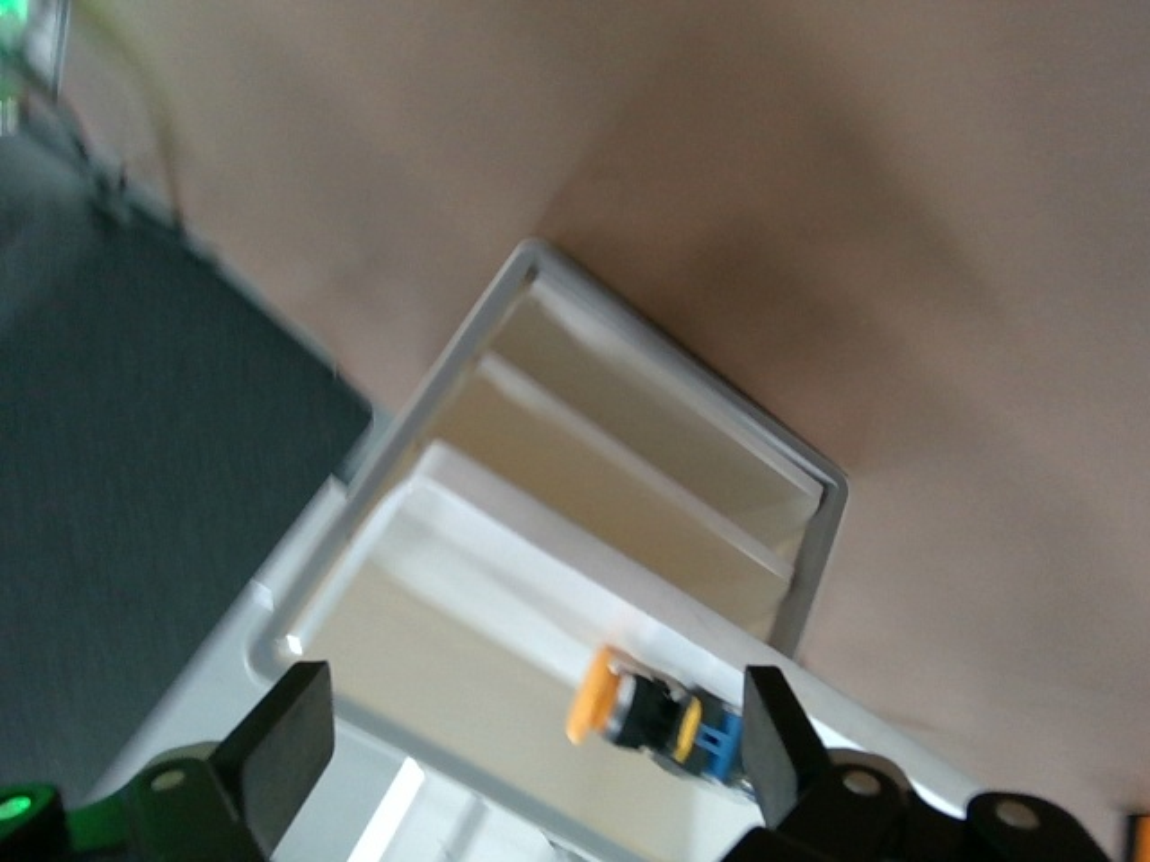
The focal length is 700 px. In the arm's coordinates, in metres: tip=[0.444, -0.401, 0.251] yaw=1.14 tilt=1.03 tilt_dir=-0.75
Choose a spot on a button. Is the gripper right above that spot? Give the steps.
Button: at (649, 710)
Spot straight below the gripper: (841, 96)
Gap right in the image ~ 0.025 m, ignoring height (the point only appears left of the landing spot because of the viewpoint)
Gap up in the image ~ -0.085 m
Image right, in the arm's axes = (cos(yaw), sin(yaw)) = (cos(1.14), sin(1.14)) = (0.418, 0.909)
Image up, in the arm's axes = (-sin(yaw), cos(yaw)) = (-0.909, 0.418)
Move = gap right * image right + gap up * image up = 0.025 * (0.418, 0.909) + (-0.085) * (-0.909, 0.418) = (0.088, -0.013) m
New position = tip + move = (0.444, -0.401) + (0.088, -0.013) = (0.532, -0.414) m
Distance to move = sqrt(0.088**2 + (-0.013)**2) = 0.089 m
Lined up (within 0.02 m)? 0.089 >= 0.02, so no
